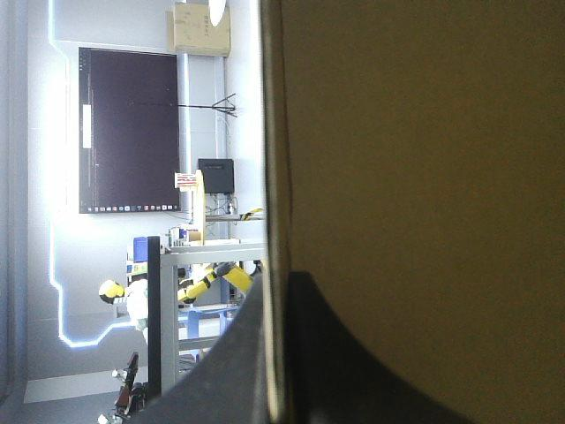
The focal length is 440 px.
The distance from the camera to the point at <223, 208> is 5.62 m.
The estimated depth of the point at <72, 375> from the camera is 5.07 m.
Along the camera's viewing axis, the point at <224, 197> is 5.64 m out.
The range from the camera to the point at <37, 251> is 5.05 m.
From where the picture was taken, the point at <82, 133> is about 5.19 m away.
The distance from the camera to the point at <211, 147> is 5.68 m.
